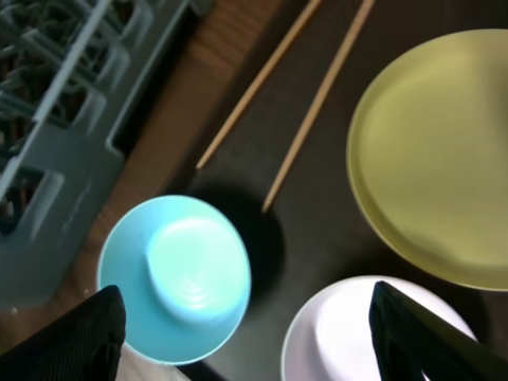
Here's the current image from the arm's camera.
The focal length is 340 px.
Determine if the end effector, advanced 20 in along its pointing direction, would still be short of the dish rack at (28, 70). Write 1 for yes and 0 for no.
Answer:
0
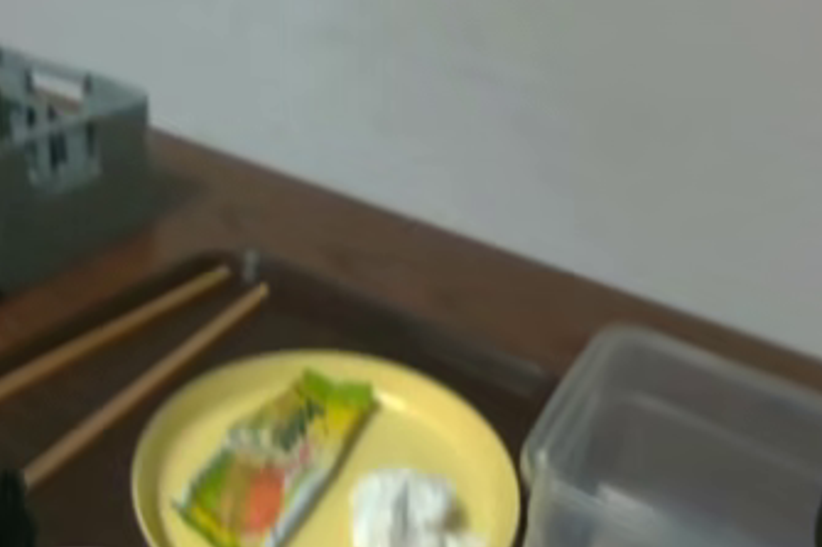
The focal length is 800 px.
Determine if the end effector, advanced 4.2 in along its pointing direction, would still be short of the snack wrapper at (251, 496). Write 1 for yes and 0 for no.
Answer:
1
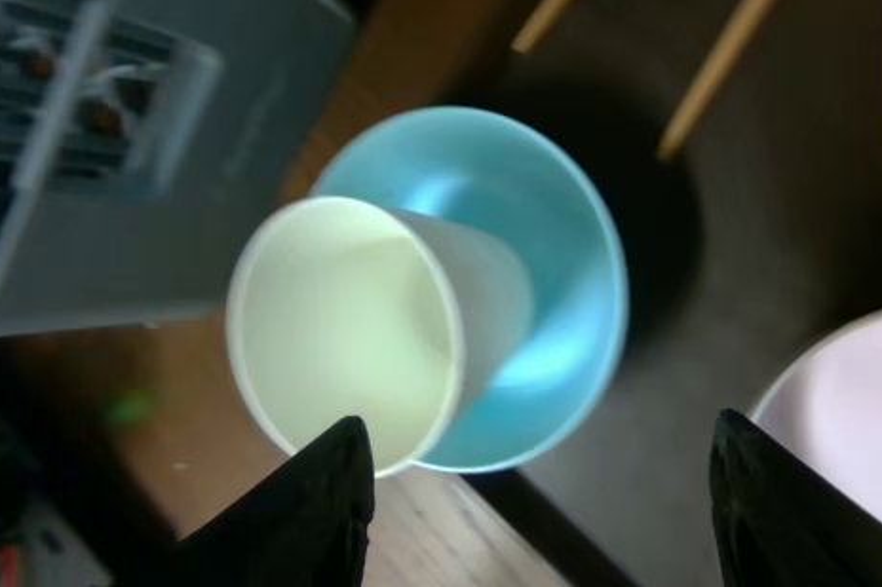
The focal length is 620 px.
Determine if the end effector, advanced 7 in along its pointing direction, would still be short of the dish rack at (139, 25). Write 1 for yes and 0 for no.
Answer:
0
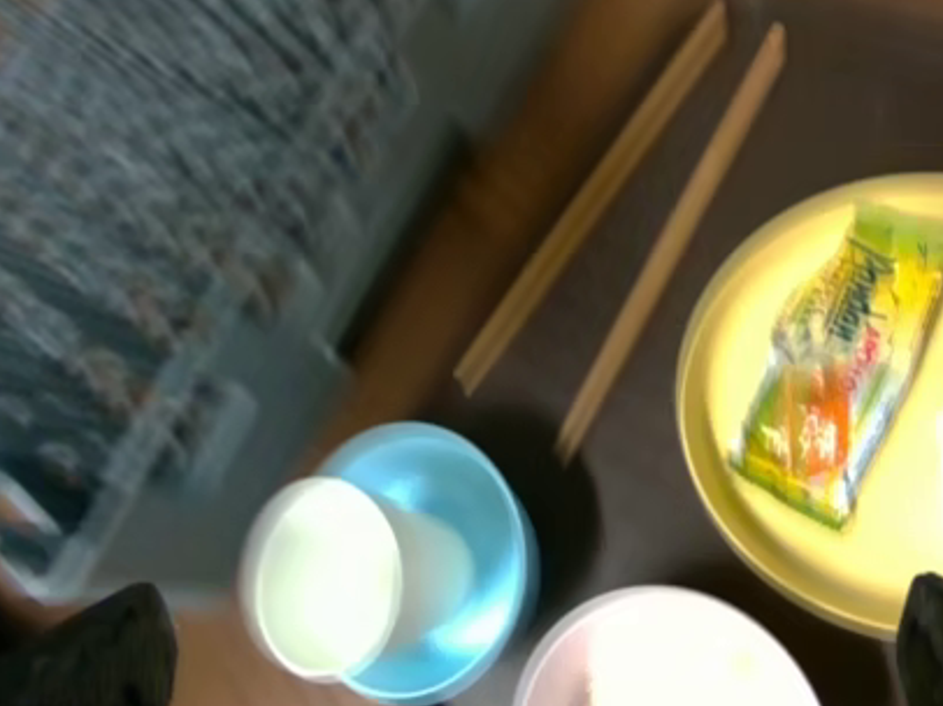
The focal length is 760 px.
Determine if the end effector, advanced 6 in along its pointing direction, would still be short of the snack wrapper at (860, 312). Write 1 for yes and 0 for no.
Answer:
1
